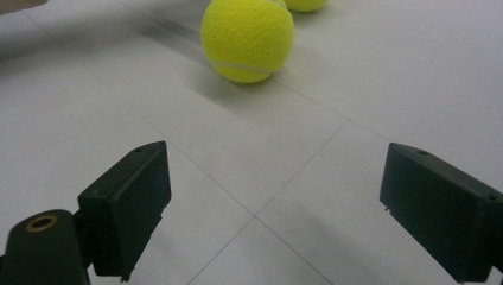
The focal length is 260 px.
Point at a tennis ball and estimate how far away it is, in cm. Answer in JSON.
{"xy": [247, 26], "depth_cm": 15.9}
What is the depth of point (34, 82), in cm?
22.4
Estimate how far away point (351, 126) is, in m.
0.171
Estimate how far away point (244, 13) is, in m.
0.158
